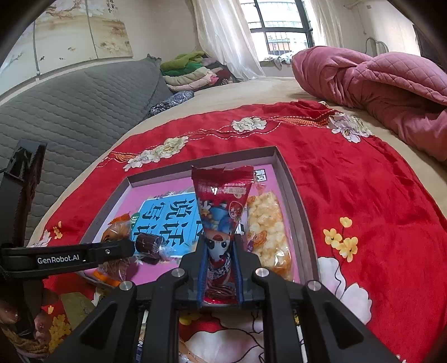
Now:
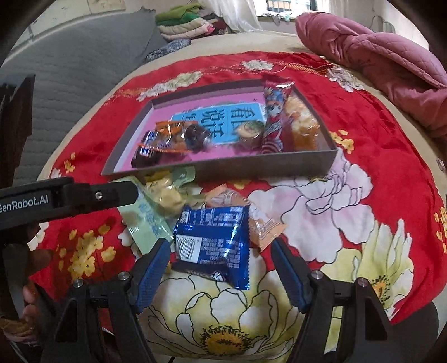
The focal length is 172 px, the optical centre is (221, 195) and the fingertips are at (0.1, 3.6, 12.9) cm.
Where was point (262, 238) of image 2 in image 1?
out of view
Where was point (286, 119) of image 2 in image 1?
[244, 247]
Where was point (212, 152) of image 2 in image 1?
[166, 267]
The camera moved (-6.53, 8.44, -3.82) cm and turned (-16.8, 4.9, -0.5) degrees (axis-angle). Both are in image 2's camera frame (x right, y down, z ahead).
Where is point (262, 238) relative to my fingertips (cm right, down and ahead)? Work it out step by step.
In image 1: out of view, so can't triangulate
Depth ~ 13.6 cm
Right of the camera ~ 3.4 cm
Down from the camera ~ 3.5 cm
From the fingertips = (right, down, depth) - fingertips = (3.4, 3.5, 13.6) - (0.1, 3.6, 12.9) = (3.3, -0.1, 0.7) cm
Between the fingers? maybe
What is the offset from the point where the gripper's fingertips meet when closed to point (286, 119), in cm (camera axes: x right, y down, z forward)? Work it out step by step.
In image 1: (244, 247)
Lens distortion: too large to triangulate
Depth ~ 16.8 cm
Right of the camera ~ 7.2 cm
Down from the camera ~ -8.4 cm
From the fingertips = (right, down, depth) - fingertips = (7.2, -8.4, 16.8) - (0.1, 3.6, 12.9) = (7.1, -12.0, 3.9) cm
Between the fingers? no
